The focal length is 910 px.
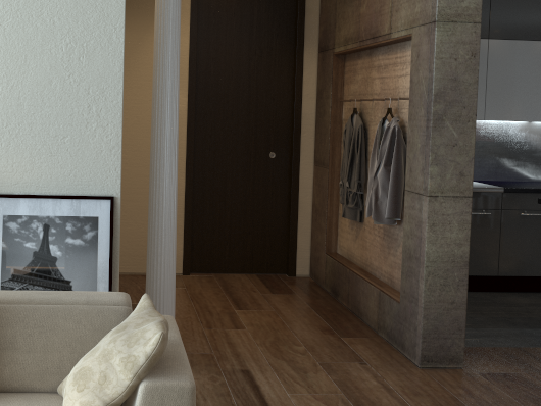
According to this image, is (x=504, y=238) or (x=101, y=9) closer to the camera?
(x=101, y=9)

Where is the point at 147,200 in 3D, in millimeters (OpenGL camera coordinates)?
(-1095, 22, -8003)

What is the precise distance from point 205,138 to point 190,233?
2.84ft

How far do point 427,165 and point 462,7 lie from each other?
930 mm

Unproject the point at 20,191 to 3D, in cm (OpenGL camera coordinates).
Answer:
(-139, 6, -496)

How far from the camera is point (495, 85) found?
26.9 ft

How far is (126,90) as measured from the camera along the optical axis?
25.8 feet

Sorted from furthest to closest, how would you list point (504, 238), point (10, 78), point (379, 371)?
point (504, 238) > point (379, 371) > point (10, 78)

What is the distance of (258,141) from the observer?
822 cm

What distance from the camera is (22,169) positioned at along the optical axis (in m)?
4.95

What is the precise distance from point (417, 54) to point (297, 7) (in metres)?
2.74

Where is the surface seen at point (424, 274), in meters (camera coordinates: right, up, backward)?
(0.89, -0.42, -5.42)

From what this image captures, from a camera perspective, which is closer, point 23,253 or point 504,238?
point 23,253

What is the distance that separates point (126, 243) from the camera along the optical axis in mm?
8014

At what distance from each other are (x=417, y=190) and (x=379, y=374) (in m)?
1.12

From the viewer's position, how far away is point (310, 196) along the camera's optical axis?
325 inches

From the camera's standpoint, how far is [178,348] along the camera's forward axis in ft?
11.2

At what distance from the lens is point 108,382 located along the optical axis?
302 cm

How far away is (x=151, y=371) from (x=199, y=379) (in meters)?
1.97

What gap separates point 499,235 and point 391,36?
2.56m

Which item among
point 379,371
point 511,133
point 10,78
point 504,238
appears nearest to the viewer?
point 10,78

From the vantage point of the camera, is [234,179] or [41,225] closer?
[41,225]

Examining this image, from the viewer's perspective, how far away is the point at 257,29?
8.12 m
